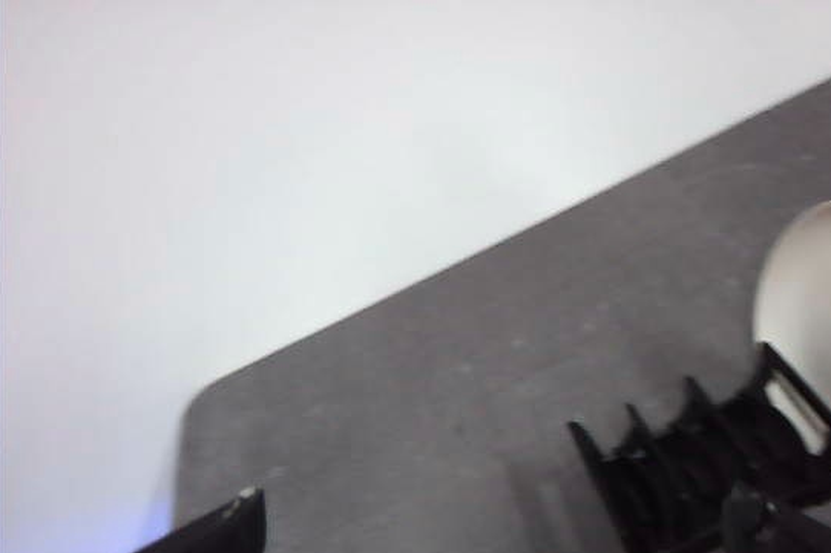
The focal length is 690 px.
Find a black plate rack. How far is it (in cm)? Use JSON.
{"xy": [664, 483], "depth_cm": 57.8}
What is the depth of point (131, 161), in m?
0.749
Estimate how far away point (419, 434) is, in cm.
74.3
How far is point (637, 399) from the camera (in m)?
0.672
